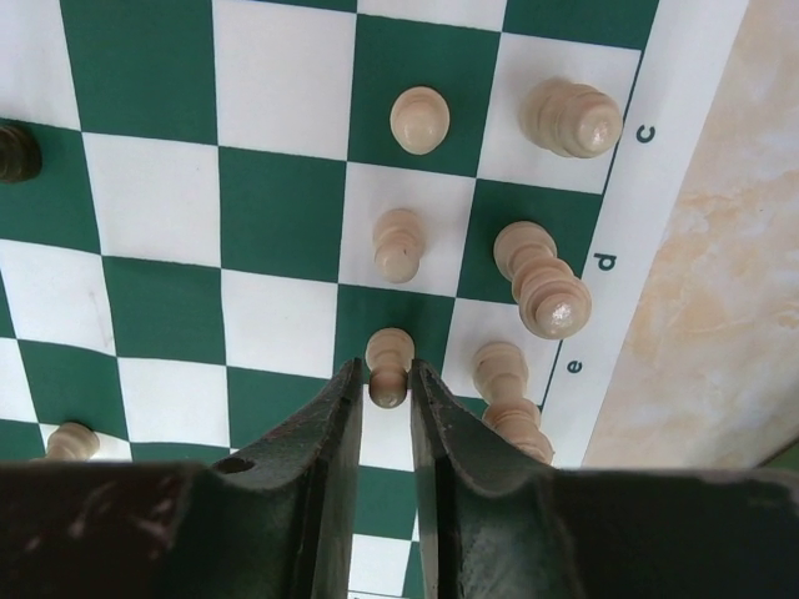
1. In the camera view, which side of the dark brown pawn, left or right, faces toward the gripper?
right
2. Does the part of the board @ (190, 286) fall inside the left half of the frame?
yes
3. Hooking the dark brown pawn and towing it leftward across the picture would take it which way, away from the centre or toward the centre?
away from the centre
